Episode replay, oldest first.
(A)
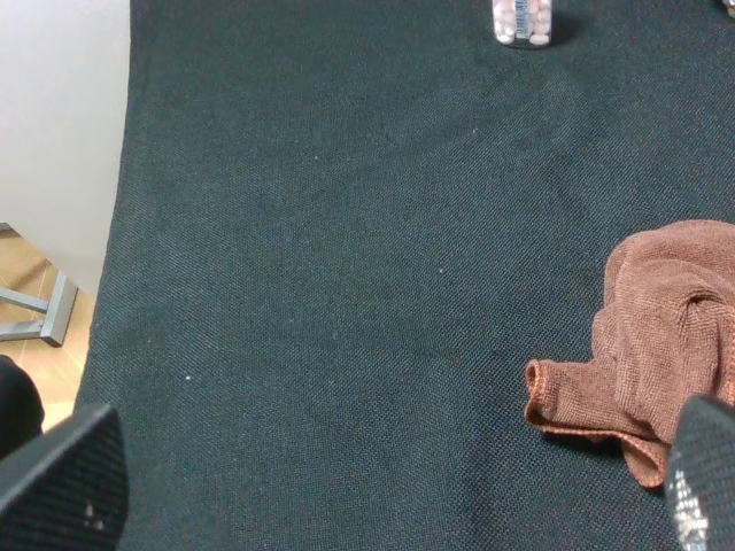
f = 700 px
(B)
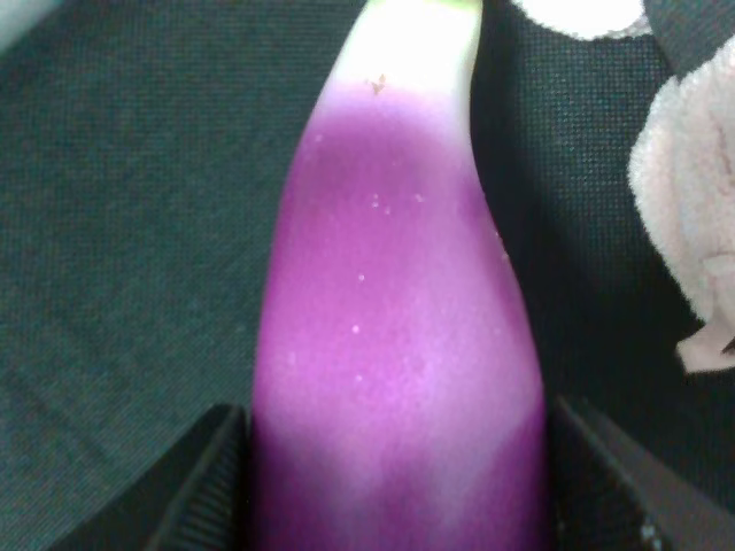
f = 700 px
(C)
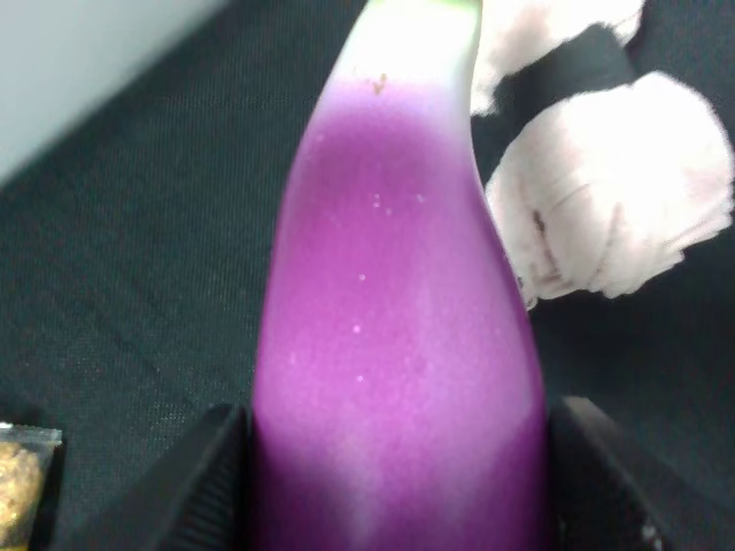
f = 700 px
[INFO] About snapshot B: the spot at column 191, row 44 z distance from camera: 0.210 m
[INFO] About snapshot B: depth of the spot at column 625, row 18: 0.205 m
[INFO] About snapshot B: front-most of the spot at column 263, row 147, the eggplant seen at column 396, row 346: the eggplant seen at column 396, row 346
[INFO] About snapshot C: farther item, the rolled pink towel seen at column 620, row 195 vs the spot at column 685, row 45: the spot at column 685, row 45
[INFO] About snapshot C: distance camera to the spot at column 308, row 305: 0.101 m
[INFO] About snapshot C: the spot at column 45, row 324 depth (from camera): 0.325 m
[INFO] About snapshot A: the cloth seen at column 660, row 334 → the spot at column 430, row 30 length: 0.324 m
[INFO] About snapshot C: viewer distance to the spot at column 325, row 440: 0.093 m
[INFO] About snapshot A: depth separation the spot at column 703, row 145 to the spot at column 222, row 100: 0.107 m
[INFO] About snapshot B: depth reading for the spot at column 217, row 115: 0.207 m
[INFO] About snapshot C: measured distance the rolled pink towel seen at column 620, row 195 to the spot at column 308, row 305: 0.199 m
